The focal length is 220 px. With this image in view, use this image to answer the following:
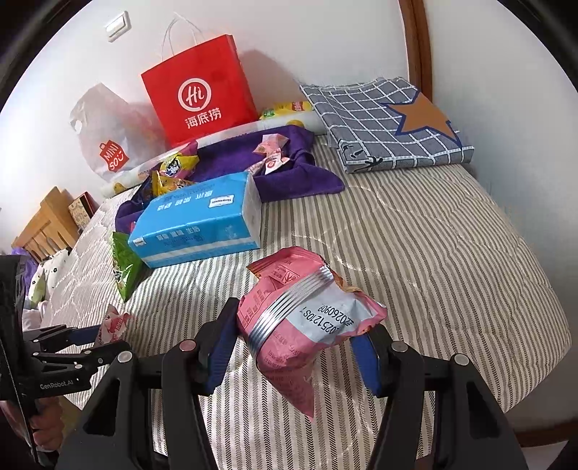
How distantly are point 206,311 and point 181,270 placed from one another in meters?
0.074

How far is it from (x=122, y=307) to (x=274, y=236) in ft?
0.730

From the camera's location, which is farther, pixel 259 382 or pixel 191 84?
pixel 191 84

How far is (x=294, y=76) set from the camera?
1.513ft

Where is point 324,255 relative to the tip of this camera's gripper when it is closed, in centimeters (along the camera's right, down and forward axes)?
(3.0, -2.8, 9.1)

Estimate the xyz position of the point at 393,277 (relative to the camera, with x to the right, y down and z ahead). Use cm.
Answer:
(9.2, 2.8, 19.1)

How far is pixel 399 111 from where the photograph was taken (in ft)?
1.172

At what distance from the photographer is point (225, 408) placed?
0.137 m

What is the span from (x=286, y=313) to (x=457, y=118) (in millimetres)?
600

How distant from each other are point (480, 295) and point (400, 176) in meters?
0.208

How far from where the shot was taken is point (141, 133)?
0.421 metres

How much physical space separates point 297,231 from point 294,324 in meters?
0.175

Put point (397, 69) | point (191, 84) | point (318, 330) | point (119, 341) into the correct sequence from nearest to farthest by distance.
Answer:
point (318, 330) < point (119, 341) < point (191, 84) < point (397, 69)

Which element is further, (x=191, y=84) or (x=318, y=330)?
(x=191, y=84)

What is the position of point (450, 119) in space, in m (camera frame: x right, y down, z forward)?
(0.404, -0.325, 0.397)

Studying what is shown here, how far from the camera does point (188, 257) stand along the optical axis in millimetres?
241

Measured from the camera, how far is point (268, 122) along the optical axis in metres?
0.412

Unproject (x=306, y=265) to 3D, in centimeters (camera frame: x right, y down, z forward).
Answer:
(0.6, 0.9, 10.0)

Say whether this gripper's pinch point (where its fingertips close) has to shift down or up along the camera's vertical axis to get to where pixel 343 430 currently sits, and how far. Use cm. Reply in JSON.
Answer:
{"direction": "down", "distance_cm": 9.5}

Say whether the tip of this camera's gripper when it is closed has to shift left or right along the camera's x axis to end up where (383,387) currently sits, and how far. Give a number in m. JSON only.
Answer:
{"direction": "right", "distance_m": 0.029}

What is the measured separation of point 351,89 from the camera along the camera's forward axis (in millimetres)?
425

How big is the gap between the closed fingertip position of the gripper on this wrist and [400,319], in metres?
0.097

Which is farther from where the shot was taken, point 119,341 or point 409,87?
point 409,87

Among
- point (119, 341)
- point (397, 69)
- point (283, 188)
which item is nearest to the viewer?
point (119, 341)

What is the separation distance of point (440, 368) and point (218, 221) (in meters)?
0.203

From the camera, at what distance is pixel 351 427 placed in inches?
4.59

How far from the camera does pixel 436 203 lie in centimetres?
24.2
